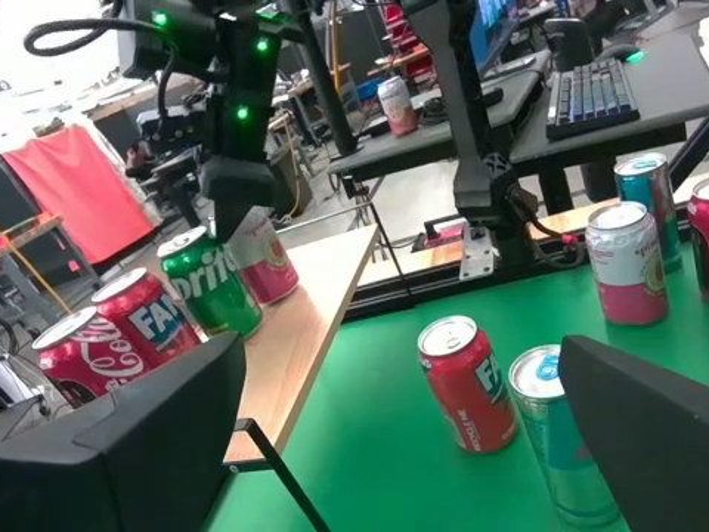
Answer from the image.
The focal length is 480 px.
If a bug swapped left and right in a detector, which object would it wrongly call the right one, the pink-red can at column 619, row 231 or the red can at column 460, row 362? The red can
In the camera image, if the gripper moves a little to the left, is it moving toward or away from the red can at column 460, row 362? Away from
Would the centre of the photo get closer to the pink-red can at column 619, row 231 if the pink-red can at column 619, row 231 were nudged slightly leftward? Yes
